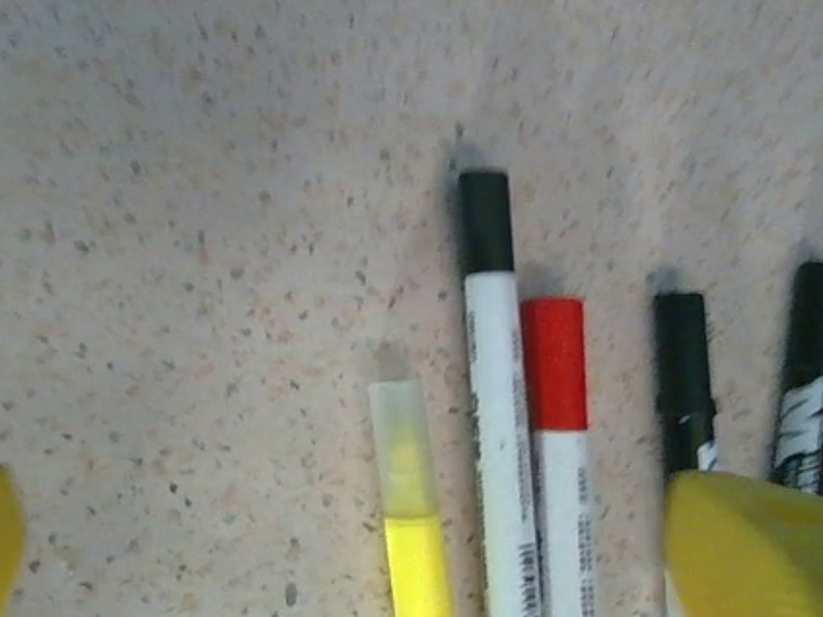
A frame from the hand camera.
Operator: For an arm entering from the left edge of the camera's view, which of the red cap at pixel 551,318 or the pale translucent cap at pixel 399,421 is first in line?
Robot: The pale translucent cap
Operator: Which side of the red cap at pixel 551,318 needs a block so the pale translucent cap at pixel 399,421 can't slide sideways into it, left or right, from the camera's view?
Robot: Left
